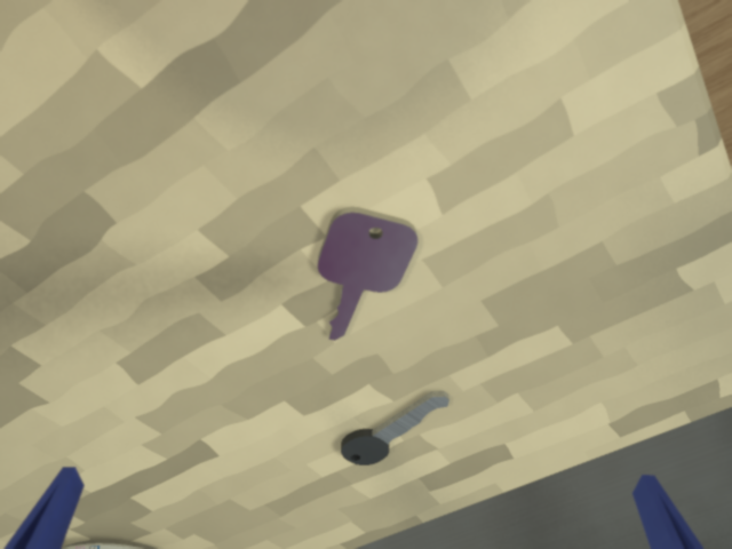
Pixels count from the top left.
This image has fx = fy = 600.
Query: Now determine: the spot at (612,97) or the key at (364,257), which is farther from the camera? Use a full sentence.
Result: Between the key at (364,257) and the spot at (612,97), the one that lies farther from the camera is the key at (364,257).
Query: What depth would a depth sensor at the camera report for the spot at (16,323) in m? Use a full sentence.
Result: Seen from the camera, the spot at (16,323) lies at a depth of 0.187 m.
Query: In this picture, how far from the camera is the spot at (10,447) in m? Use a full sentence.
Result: The spot at (10,447) appears at a camera distance of 0.226 m.
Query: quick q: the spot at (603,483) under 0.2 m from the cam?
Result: no
